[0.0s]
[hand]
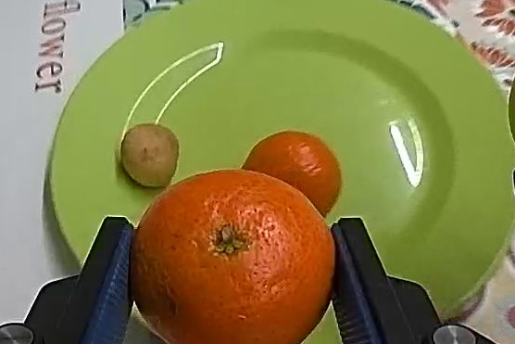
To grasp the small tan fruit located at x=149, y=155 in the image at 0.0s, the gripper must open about 1 in.
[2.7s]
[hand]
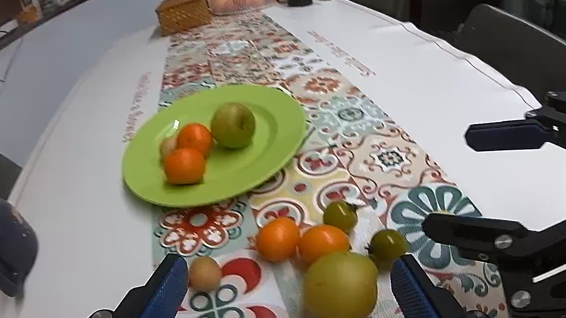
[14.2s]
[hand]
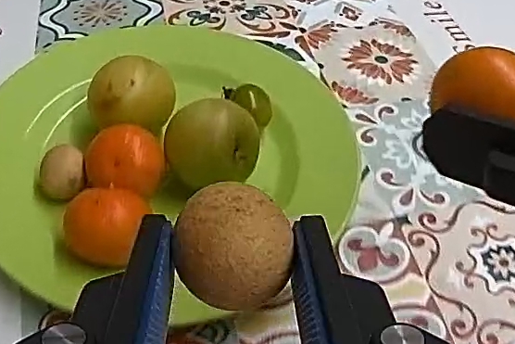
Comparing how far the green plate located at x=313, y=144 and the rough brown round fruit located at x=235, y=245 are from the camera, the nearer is the rough brown round fruit.
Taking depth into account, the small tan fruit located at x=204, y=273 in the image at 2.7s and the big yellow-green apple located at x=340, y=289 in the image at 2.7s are 4 in apart.
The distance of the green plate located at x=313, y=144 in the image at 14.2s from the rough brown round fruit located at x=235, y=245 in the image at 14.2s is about 8 in.
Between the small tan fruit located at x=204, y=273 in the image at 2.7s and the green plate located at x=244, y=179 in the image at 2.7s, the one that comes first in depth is the small tan fruit.
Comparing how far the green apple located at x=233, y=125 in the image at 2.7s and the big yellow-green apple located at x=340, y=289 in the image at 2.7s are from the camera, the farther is the green apple.
